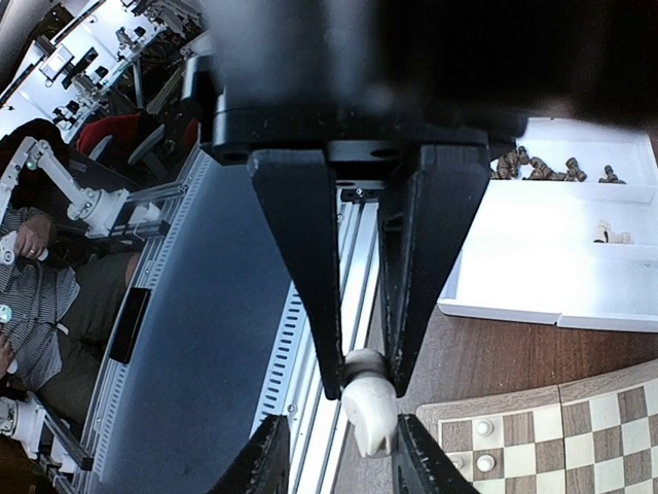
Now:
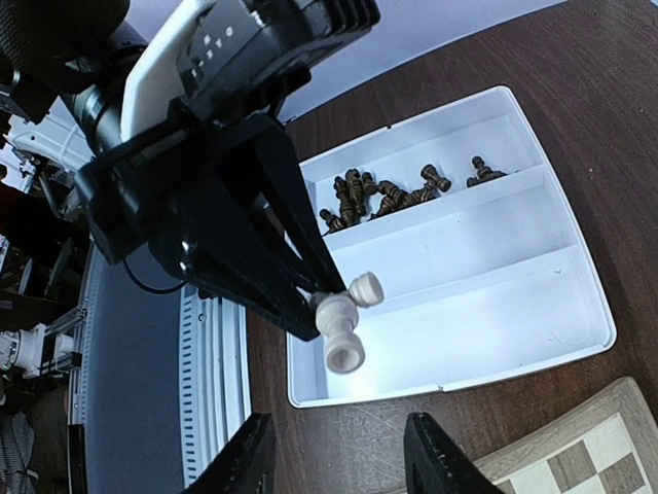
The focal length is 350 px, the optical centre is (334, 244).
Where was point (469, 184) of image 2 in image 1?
[600, 181]
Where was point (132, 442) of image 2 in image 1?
[213, 314]
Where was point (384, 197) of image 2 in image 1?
[534, 169]
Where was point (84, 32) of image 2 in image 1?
moved
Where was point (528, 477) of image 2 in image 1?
[602, 403]
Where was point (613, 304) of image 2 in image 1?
out of view
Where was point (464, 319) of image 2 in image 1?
[576, 275]
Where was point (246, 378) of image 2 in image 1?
[375, 276]
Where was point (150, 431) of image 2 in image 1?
[242, 307]
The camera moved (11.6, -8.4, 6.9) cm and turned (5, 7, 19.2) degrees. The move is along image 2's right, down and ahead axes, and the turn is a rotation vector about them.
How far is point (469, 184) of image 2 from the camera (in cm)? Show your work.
In image 1: (600, 181)
Lens distortion: too large to triangulate
Estimated depth: about 31.4 cm
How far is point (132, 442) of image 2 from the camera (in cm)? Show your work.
In image 1: (213, 314)
Lens distortion: too large to triangulate
Estimated depth: about 41.9 cm
